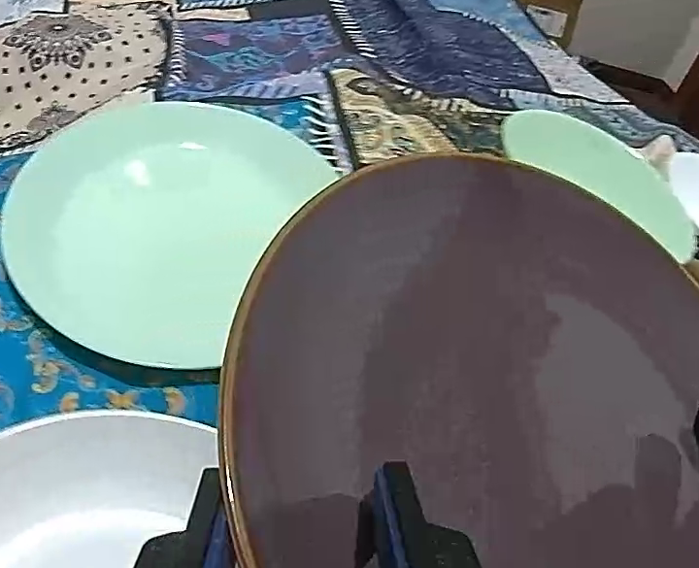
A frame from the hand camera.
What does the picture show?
A gripper at a dark plate with a brown rim, with green and white dishes around it on a colourful patterned patchwork cloth.

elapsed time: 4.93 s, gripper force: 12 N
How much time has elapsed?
4.93 s

Give the depth of the white plate near [21, 542] relative to the camera. Answer in metres.
0.177m

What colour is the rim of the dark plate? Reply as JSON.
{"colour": "brown"}

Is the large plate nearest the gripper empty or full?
Empty

